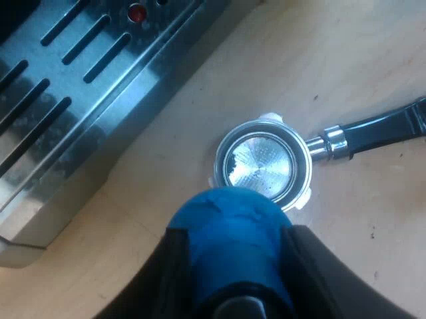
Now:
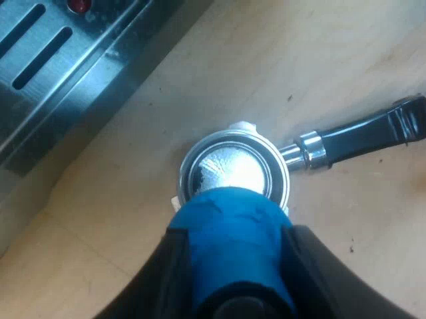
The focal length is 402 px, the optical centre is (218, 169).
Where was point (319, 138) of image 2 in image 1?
[341, 131]
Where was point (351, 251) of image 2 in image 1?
[372, 238]
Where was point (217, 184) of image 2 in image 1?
[248, 170]
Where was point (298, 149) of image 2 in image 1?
[322, 141]
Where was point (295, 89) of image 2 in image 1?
[321, 89]
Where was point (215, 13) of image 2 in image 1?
[250, 23]
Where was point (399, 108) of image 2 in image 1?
[415, 105]
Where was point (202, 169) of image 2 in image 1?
[236, 156]
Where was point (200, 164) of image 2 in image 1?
[234, 152]
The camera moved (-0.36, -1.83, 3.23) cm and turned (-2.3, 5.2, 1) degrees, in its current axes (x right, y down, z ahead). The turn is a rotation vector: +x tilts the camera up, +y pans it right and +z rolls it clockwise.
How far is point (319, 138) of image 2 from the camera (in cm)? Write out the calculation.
Same point in image 1: (341, 131)
Lens distortion: small
Corrected for the turn = (341, 131) rotated by (2.3, -5.2, -1) degrees = (302, 114)
Disparity in y = 114 - 138 = -24 px
Pixels from centre = 114 - 169 = -55 px
Depth = (focal length × move down - pixels from centre × move ahead) / disparity = (402 × (-1.83) - (-55) × 3.23) / (-24) = (-735.66 - (-177.65)) / (-24) = -558.01 / (-24) = 23.3 cm
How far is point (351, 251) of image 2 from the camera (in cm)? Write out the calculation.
Same point in image 1: (372, 238)
Lens distortion: small
Corrected for the turn = (372, 238) rotated by (2.3, -5.2, -1) degrees = (332, 217)
Disparity in y = 217 - 251 = -34 px
Pixels from centre = 217 - 169 = 48 px
Depth = (focal length × move down - pixels from centre × move ahead) / disparity = (402 × (-1.83) - 48 × 3.23) / (-34) = (-735.66 - 155.04) / (-34) = -890.7 / (-34) = 26.2 cm
